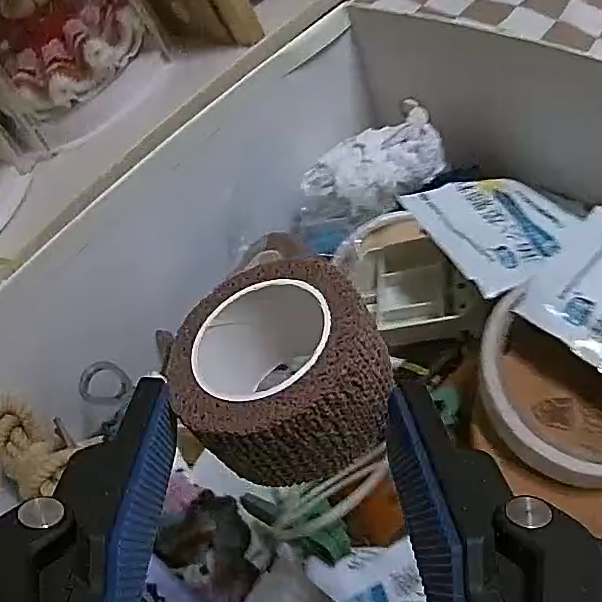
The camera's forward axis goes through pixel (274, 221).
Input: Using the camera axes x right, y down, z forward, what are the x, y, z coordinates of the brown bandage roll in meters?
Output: (-0.008, 0.025, 0.123)
